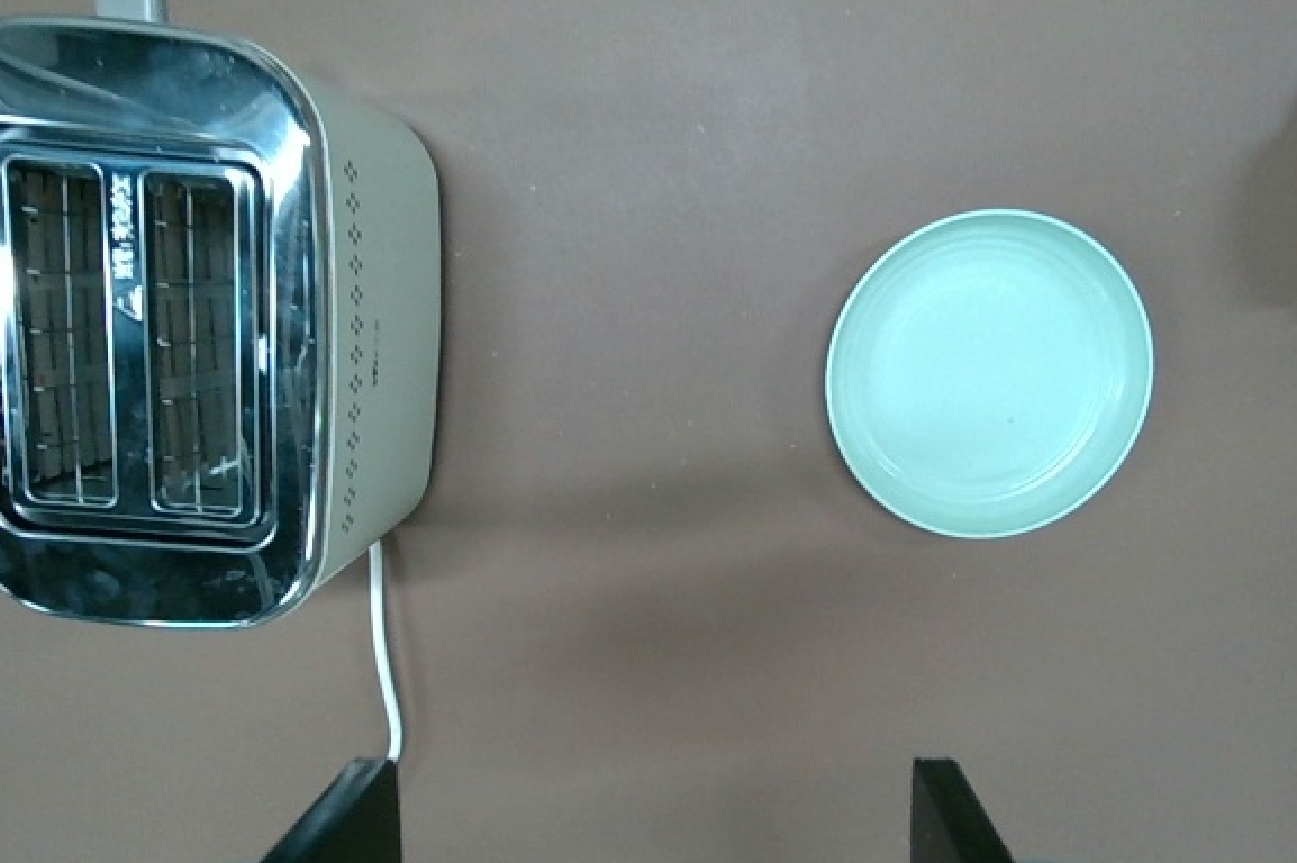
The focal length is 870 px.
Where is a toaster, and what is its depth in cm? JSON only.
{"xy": [214, 331], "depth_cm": 36.5}
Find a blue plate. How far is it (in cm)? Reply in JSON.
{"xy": [992, 358], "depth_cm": 53.8}
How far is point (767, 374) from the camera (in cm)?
54.1
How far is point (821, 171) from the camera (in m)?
0.52
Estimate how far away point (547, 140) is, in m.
0.51
